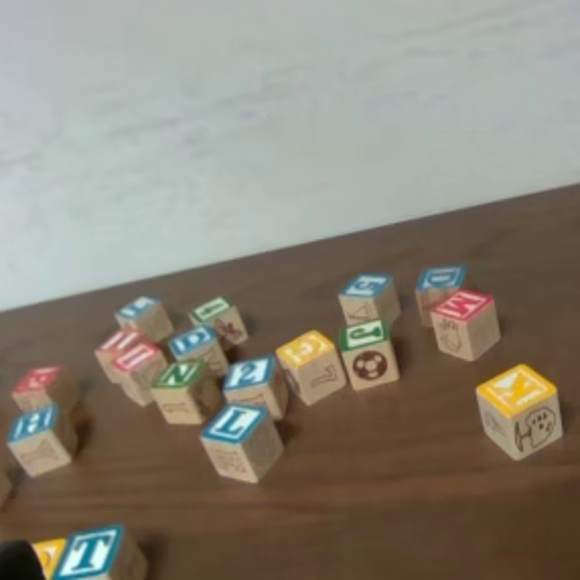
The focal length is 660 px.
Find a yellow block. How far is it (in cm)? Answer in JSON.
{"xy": [518, 386], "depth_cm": 32.5}
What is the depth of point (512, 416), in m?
0.31
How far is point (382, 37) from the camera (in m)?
0.53
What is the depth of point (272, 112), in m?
0.57
